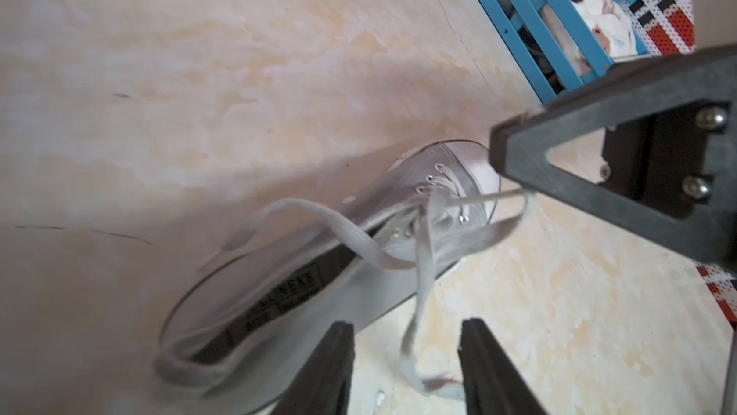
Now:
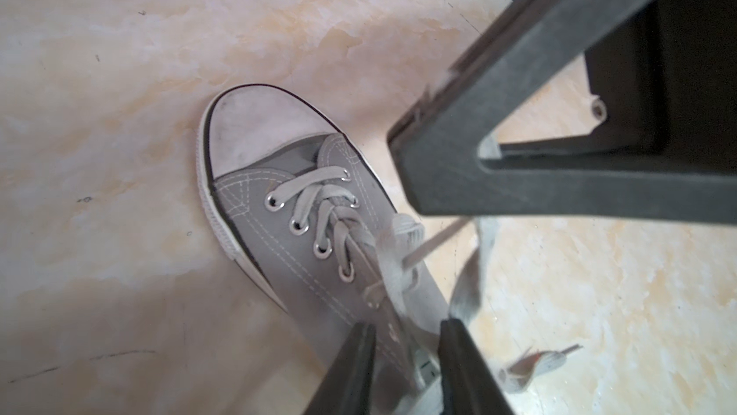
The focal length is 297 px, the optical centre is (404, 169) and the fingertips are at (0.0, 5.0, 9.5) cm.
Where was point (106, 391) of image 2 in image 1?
[100, 262]
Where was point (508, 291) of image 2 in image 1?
[460, 296]
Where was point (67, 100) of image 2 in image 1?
[126, 7]
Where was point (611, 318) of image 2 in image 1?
[538, 346]
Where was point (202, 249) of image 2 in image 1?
[214, 172]
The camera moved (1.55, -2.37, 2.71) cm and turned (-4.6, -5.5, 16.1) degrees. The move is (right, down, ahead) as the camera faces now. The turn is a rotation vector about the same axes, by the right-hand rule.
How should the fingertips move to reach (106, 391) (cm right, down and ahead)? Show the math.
In image 1: (100, 262)
Lens distortion: small, but non-square pixels can throw off triangulation
Estimated depth ≈ 12.5 cm
Right of the camera ≈ -12.7 cm
Down from the camera ≈ 8.8 cm
From the fingertips = (right, down, depth) − fingertips = (-12.7, 8.8, 12.5) − (0.0, 5.0, 9.5) = (-12.7, 3.8, 3.0) cm
Between the fingers? no
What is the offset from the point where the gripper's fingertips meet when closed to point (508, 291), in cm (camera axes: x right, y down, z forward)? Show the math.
In image 1: (460, 296)
Lens distortion: small
With the camera's turn undone = (460, 296) rotated by (4.6, 5.5, -16.1) degrees = (518, 248)
Disparity in y = 248 − 291 = -43 px
Pixels from centre = 248 − 169 = 79 px
Depth = (focal length × move down − pixels from centre × move ahead) ÷ disparity = (297 × (-2.37) − 79 × 2.71) ÷ (-43) = (-703.89 − 214.09) ÷ (-43) = -917.98 ÷ (-43) = 21.3 cm
Right of the camera ≈ 7.5 cm
Down from the camera ≈ 8.2 cm
From the fingertips = (right, down, depth) − fingertips = (7.5, 8.2, 21.3) − (0.0, 5.0, 9.5) = (7.5, 3.2, 11.8) cm
Between the fingers? no
